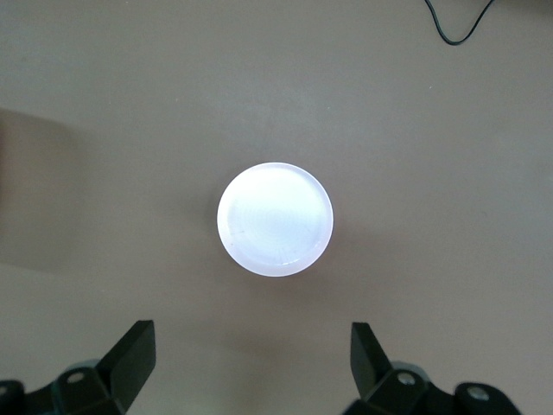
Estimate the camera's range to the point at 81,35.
52 centimeters.
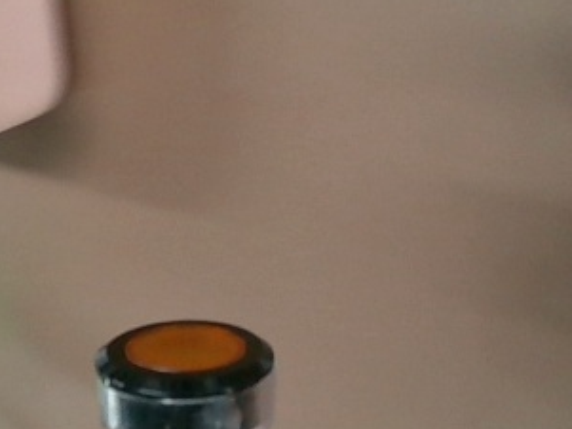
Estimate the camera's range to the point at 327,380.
55 centimeters.
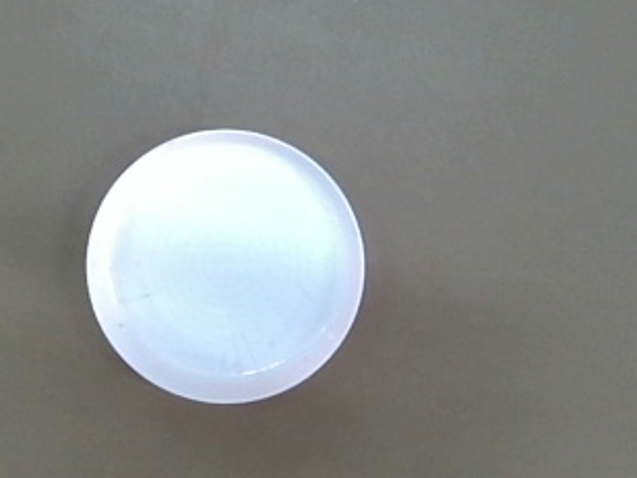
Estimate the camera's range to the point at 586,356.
58 centimeters.
